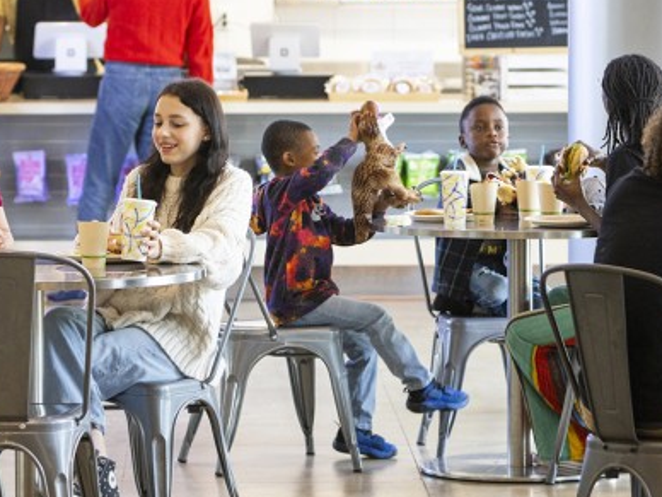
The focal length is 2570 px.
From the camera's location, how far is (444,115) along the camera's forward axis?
43.4 feet

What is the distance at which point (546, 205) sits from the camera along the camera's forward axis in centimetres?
769

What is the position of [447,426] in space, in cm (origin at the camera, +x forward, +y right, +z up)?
(799, 36, -55)

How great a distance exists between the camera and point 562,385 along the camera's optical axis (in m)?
7.09

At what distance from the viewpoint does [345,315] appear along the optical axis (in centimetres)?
764

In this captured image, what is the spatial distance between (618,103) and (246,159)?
6.12 metres

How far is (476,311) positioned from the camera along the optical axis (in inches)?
318

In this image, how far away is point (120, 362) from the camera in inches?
247

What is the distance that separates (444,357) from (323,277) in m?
0.64

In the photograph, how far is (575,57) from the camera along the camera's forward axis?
32.9 feet

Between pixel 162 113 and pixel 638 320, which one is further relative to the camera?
pixel 162 113

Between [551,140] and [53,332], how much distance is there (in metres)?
7.28

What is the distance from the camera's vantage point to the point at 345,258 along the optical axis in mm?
13516

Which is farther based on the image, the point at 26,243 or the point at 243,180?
the point at 26,243

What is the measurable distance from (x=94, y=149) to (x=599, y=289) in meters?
6.77

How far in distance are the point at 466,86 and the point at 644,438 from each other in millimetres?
7669

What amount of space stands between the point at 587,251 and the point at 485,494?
8.63 ft

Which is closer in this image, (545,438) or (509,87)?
(545,438)

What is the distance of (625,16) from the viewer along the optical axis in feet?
31.5

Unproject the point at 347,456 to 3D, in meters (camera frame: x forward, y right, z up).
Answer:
(8.09, 0.05, -0.65)

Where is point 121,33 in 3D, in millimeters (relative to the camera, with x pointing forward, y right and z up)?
(11620, -947, 974)

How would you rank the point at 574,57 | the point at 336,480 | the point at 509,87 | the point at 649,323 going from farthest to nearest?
1. the point at 509,87
2. the point at 574,57
3. the point at 336,480
4. the point at 649,323

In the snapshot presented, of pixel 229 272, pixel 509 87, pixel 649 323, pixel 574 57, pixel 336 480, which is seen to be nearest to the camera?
pixel 649 323
